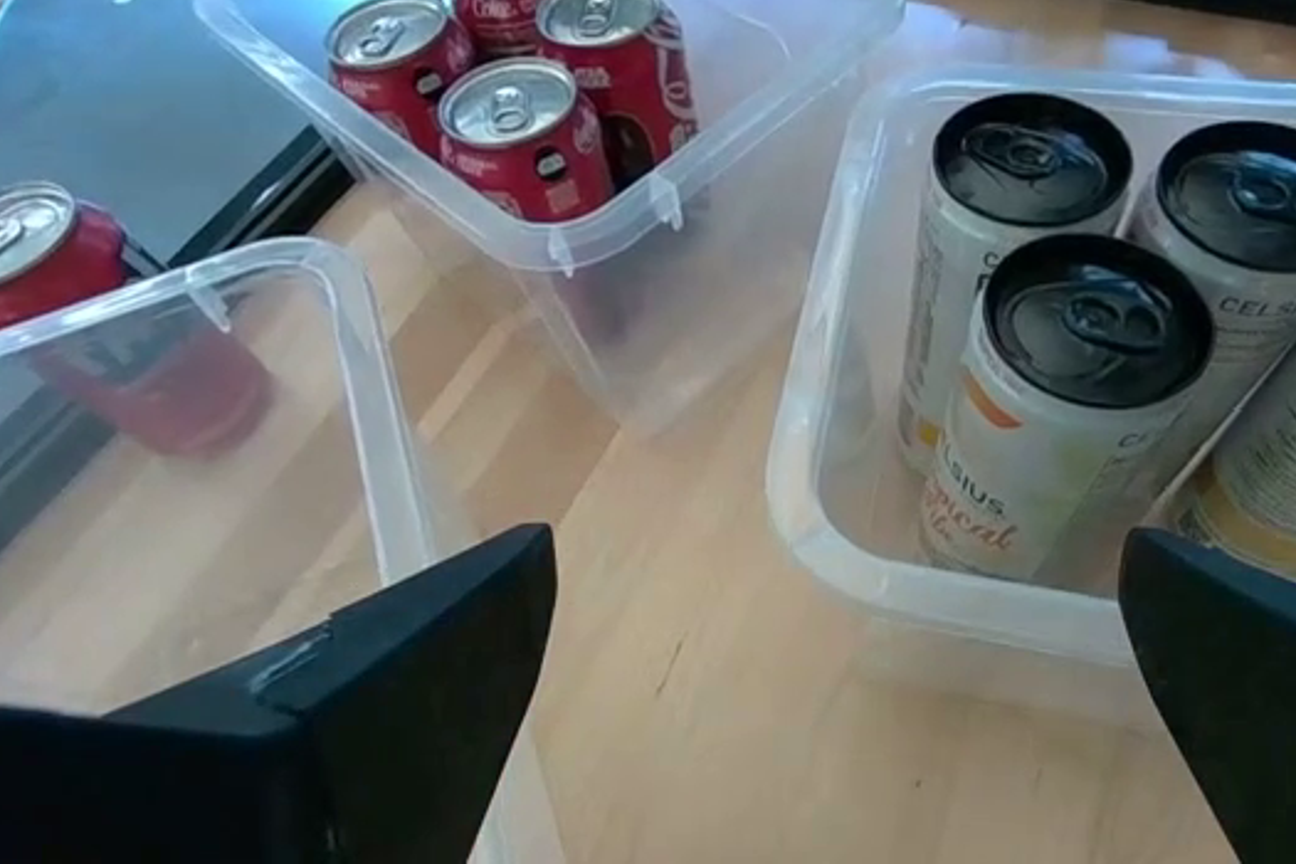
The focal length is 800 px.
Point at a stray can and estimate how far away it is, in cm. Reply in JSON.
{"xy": [1087, 354], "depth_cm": 18.9}
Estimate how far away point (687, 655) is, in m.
0.33
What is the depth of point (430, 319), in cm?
43.3
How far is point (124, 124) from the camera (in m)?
0.55
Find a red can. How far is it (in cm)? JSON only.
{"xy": [55, 262], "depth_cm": 30.0}
